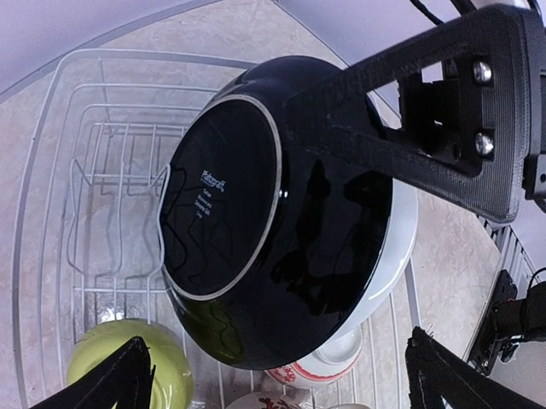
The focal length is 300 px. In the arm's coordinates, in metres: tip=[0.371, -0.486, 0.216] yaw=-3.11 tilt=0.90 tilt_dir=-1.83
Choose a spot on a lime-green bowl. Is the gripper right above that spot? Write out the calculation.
Lime-green bowl: at (173, 383)
Spot straight below the gripper: (233, 342)
Offset right in the picture ≈ -0.035 m
Offset up in the picture ≈ -0.036 m
Picture right, in the arm's axes = (cos(yaw), sin(yaw)) = (cos(-3.11), sin(-3.11)) = (-1.000, -0.032)
Picture up, in the arm's axes = (-sin(yaw), cos(yaw)) = (0.032, -1.000)
Move = offset right · picture right + offset up · picture up = -0.035 · (-1.000, -0.032) + (-0.036) · (0.032, -1.000) = (0.034, 0.037) m
Goal = tip + move = (0.371, -0.486) + (0.034, 0.037) = (0.405, -0.449) m
Distance to move = √(0.034² + 0.037²) = 0.050 m
Lined up (within 0.02 m)? 0.050 ≥ 0.02, so no
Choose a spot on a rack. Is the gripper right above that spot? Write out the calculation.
Rack: at (95, 140)
Spot straight below the gripper: (233, 342)
Offset right in the picture ≈ -0.143 m
Offset up in the picture ≈ 0.196 m
Picture right, in the arm's axes = (cos(yaw), sin(yaw)) = (cos(-3.11), sin(-3.11)) = (-1.000, -0.032)
Picture up, in the arm's axes = (-sin(yaw), cos(yaw)) = (0.032, -1.000)
Move = offset right · picture right + offset up · picture up = -0.143 · (-1.000, -0.032) + 0.196 · (0.032, -1.000) = (0.149, -0.191) m
Goal = tip + move = (0.371, -0.486) + (0.149, -0.191) = (0.520, -0.677) m
Distance to move = √(0.149² + (-0.191)²) = 0.242 m
Lined up (within 0.02 m)? 0.242 ≥ 0.02, so no
